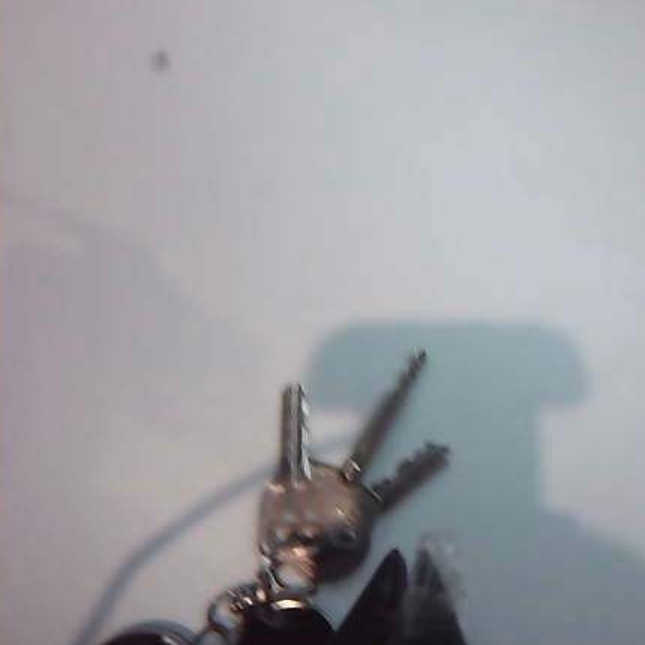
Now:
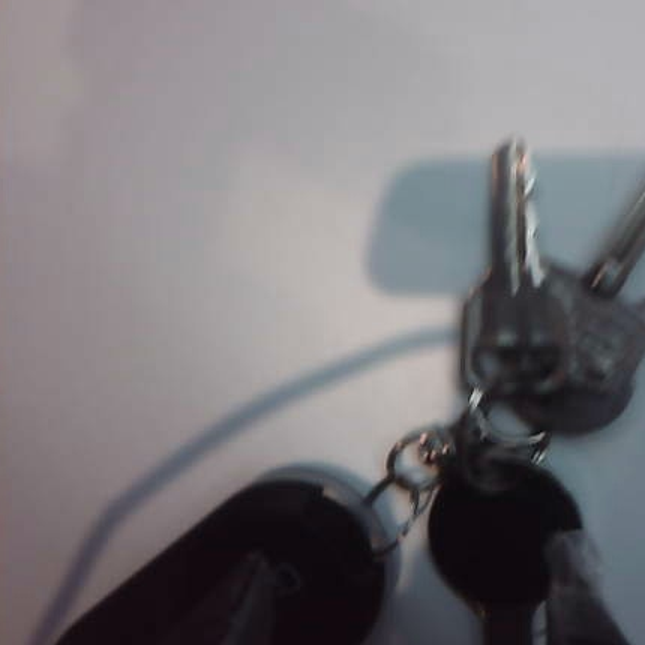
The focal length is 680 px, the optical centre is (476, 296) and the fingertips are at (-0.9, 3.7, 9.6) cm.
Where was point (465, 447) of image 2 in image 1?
[260, 598]
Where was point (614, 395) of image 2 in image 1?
[357, 551]
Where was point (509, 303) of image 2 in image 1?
[290, 493]
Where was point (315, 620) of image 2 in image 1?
out of view
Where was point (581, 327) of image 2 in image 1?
[336, 507]
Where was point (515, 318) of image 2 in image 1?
[294, 505]
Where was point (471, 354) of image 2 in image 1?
[265, 532]
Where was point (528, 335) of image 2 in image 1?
[303, 514]
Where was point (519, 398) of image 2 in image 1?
[297, 560]
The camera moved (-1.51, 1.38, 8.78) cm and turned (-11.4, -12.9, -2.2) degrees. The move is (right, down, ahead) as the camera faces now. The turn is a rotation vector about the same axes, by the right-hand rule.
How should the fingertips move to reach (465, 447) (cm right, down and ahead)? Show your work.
In image 1: (260, 598)
Lens distortion: small
Without the rotation = (260, 598) rotated by (11.4, 12.9, 2.2) degrees = (421, 433)
Shift in x = 421 - 465 = -44 px
Pixels from centre = 421 - 476 = -55 px
Depth = (focal length * move right - pixels from centre * move ahead) / shift = (680 * (-1.51) - (-55) * 8.78) / (-44) = (-1026.8 - (-482.9)) / (-44) = -543.9 / (-44) = 12.4 cm
Right of the camera = (x - centre x) * depth / focal length = (465 - 476) * 12.4 / 680 = -0.2 cm
Down from the camera = (y - centre y) * depth / focal length = (447 - 296) * 12.4 / 680 = 2.8 cm
From the fingertips = (right, down, depth) - fingertips = (-0.2, 2.8, 12.4) - (-0.9, 3.7, 9.6) = (0.7, -0.9, 2.8) cm
Between the fingers? no
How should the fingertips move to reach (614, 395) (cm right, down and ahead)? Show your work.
In image 1: (357, 551)
Lens distortion: small
Without the rotation = (357, 551) rotated by (11.4, 12.9, 2.2) degrees = (507, 401)
Shift in x = 507 - 614 = -107 px
Pixels from centre = 507 - 476 = 31 px
Depth = (focal length * move right - pixels from centre * move ahead) / shift = (680 * (-1.51) - 31 * 8.78) / (-107) = (-1026.8 - 272.18) / (-107) = -1298.98 / (-107) = 12.1 cm
Right of the camera = (x - centre x) * depth / focal length = (614 - 476) * 12.1 / 680 = 2.5 cm
Down from the camera = (y - centre y) * depth / focal length = (395 - 296) * 12.1 / 680 = 1.8 cm
From the fingertips = (right, down, depth) - fingertips = (2.5, 1.8, 12.1) - (-0.9, 3.7, 9.6) = (3.4, -1.9, 2.5) cm
Between the fingers? no
